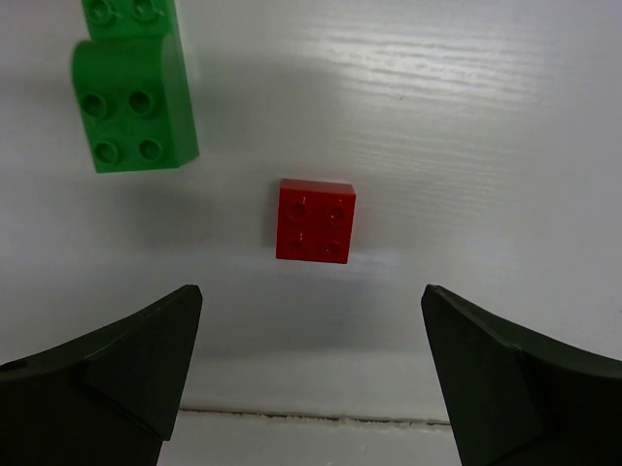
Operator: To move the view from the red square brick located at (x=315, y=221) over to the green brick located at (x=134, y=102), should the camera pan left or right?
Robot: Left
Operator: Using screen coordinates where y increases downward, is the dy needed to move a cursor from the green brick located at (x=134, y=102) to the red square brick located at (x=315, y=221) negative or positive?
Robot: Positive
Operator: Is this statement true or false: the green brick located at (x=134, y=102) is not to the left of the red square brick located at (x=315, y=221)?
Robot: False
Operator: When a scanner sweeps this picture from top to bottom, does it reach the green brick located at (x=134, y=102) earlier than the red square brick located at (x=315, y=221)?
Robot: Yes
